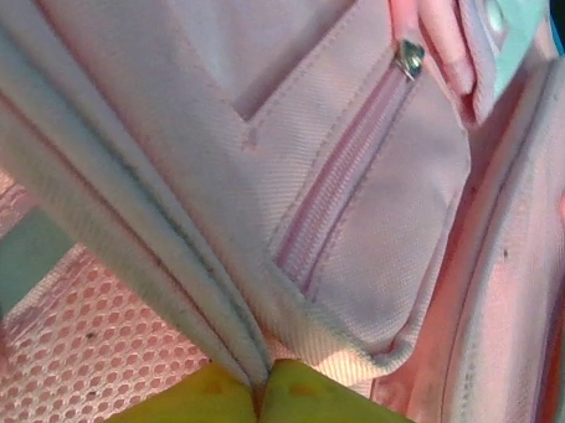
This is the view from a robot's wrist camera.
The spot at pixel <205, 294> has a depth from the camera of 7.7 centimeters.
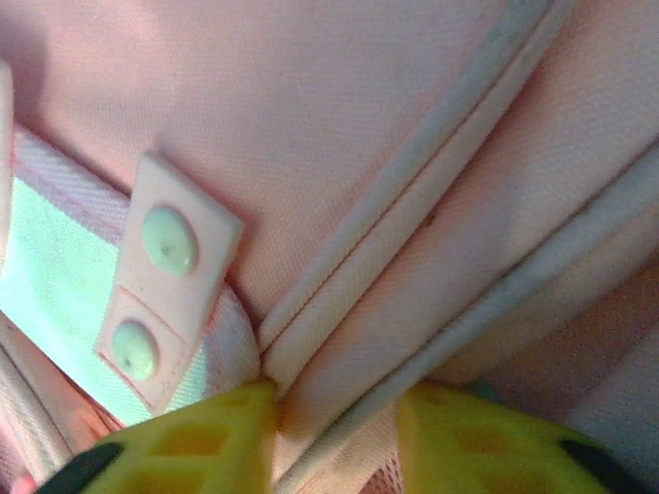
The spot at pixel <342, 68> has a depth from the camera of 7.2 centimeters.
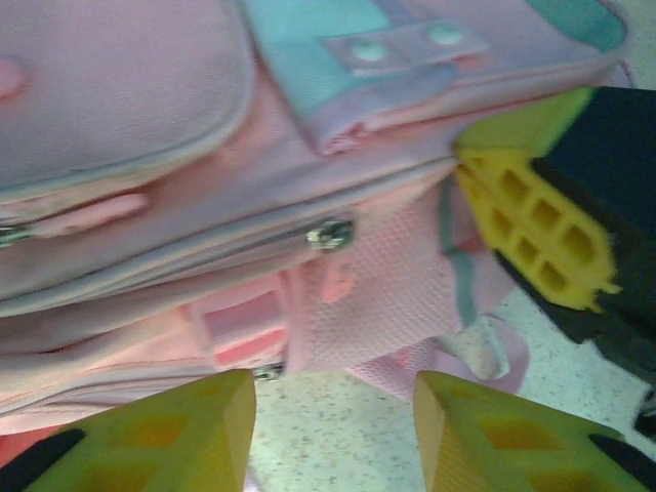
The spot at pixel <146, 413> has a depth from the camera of 7.0 centimeters.
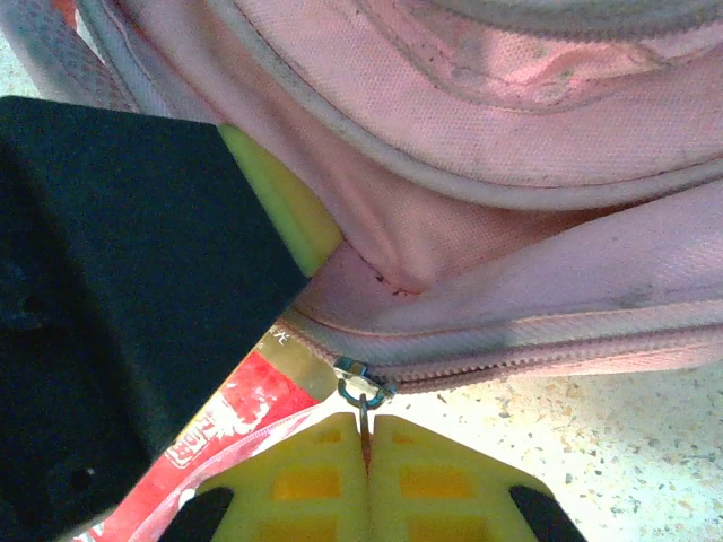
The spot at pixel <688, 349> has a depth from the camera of 7.8 centimeters.
